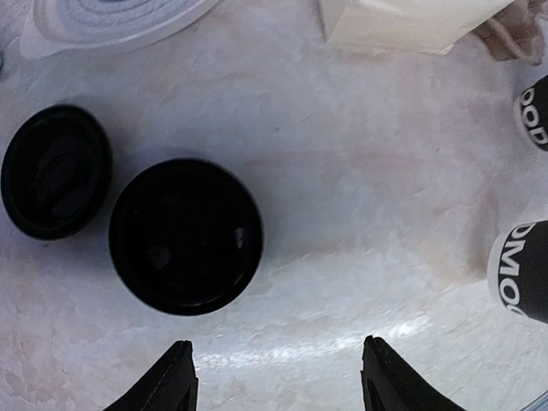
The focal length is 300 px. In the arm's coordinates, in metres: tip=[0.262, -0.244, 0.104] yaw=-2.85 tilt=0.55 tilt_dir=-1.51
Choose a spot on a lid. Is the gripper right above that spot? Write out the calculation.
Lid: pixel (57, 158)
Spot straight below the gripper: (257, 297)
Offset right in the picture ≈ -0.141 m
Offset up in the picture ≈ 0.094 m
Picture right, in the arm's axes = (cos(yaw), sin(yaw)) = (cos(-2.85), sin(-2.85)) = (-0.958, -0.287)
Picture up, in the arm's axes = (-sin(yaw), cos(yaw)) = (0.287, -0.958)
Move = offset right · picture right + offset up · picture up = -0.141 · (-0.958, -0.287) + 0.094 · (0.287, -0.958) = (0.162, -0.050) m
New position = tip + move = (0.262, -0.244) + (0.162, -0.050) = (0.424, -0.294) m
Length of the move = √(0.162² + (-0.050)²) = 0.170 m
Lined up (within 0.02 m)? 0.170 ≥ 0.02, so no
